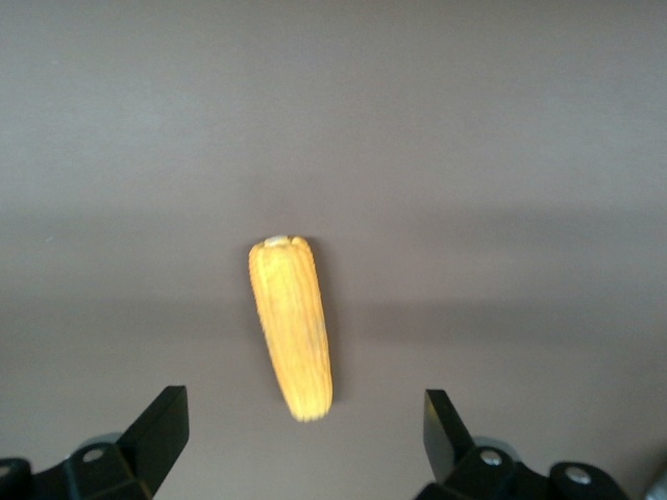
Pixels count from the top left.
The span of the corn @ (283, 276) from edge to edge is 5 centimeters.
